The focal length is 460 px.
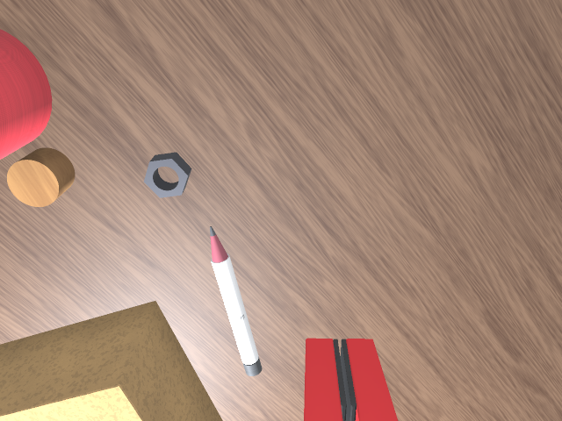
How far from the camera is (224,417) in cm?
41.1

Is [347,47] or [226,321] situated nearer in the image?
[347,47]

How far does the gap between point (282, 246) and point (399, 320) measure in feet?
0.37

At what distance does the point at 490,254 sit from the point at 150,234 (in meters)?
0.25

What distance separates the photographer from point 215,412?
1.317ft

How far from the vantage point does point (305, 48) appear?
27.4 centimetres

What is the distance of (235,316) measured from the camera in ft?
1.13

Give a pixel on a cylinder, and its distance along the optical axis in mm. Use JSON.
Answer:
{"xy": [40, 177], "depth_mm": 287}

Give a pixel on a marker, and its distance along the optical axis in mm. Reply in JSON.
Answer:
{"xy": [234, 306], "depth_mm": 341}

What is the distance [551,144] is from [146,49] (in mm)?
263

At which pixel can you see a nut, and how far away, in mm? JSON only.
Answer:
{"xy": [161, 183], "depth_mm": 306}

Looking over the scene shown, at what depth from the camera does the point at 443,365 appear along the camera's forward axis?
0.38 metres

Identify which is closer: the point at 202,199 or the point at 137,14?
the point at 137,14

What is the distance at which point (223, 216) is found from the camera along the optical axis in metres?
0.32

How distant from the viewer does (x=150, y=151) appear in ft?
1.00

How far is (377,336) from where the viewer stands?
0.37 meters

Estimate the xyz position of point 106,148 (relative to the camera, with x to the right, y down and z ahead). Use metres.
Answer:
(-0.115, -0.041, 0.303)

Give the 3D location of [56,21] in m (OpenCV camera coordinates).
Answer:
(-0.132, -0.111, 0.270)

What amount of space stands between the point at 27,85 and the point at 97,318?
18.5 centimetres

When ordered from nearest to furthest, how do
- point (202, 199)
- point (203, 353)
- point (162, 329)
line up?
point (202, 199) < point (162, 329) < point (203, 353)
